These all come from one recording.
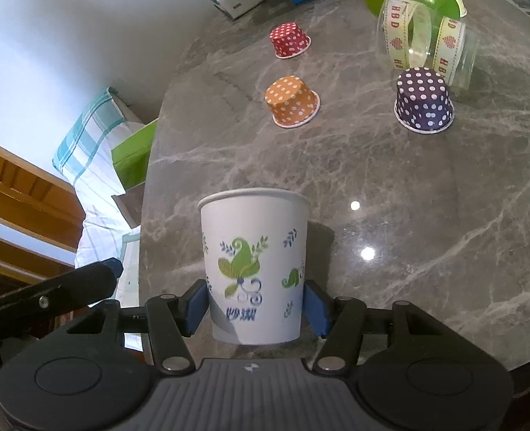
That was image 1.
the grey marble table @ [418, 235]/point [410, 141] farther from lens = point [410, 141]
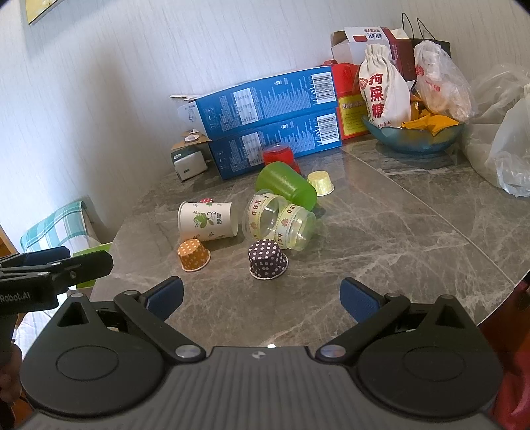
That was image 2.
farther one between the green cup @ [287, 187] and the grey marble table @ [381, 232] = green cup
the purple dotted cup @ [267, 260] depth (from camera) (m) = 0.286
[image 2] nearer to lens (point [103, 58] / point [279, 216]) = point [279, 216]
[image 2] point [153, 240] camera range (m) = 0.451
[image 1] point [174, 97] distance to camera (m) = 0.410
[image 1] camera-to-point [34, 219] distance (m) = 1.423
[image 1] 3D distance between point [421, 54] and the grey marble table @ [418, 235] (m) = 0.130
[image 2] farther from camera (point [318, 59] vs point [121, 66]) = point [318, 59]
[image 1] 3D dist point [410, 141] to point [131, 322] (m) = 0.201
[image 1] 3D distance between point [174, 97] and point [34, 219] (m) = 1.880
